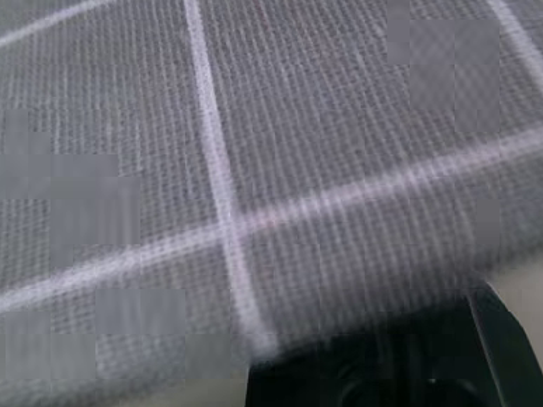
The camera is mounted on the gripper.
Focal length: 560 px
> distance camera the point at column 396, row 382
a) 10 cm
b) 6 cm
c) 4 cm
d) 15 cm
b
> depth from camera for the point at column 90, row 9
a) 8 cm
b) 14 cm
a
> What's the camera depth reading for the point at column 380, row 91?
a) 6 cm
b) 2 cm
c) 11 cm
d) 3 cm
a
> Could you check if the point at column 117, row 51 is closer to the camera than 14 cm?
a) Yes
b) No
a
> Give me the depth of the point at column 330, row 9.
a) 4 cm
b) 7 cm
b
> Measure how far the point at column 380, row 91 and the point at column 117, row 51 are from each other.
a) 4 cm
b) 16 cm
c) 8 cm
a
